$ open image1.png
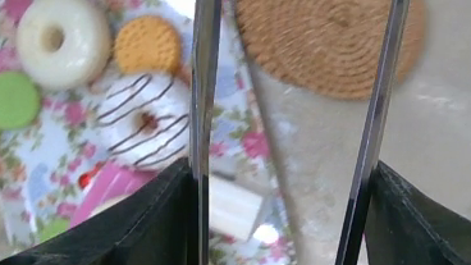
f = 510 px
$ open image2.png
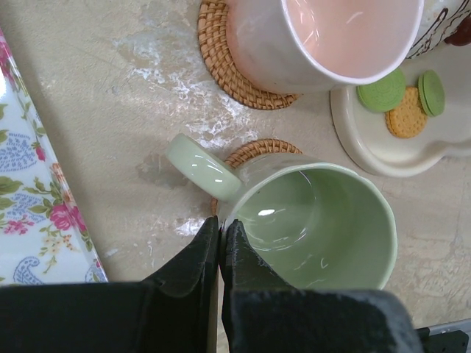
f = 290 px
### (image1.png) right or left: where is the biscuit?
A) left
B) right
A

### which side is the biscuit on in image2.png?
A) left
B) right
B

